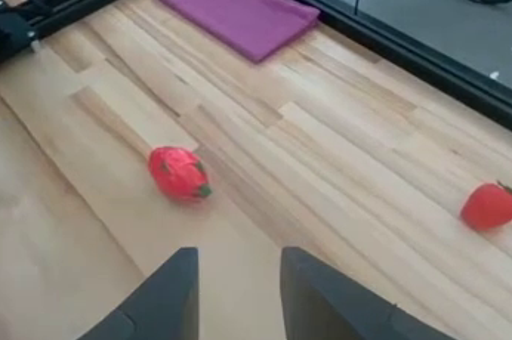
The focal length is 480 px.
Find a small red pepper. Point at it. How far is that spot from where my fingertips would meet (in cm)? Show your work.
Where the fingertips would meet: at (247, 261), depth ≈ 10.9 cm
Small red pepper: at (492, 207), depth ≈ 42.3 cm
Ahead = object depth − fingertip depth = 42.3 − 10.9 = 31.4 cm
Right of the fingertips ≈ 24.8 cm
Down from the fingertips ≈ 0.7 cm
Total distance = √(ahead² + right² + down²) = √(31.4² + 24.8² + 0.7²) = 40.0 cm
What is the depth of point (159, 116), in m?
0.56
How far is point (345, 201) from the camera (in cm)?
46.9
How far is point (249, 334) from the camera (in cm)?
40.2
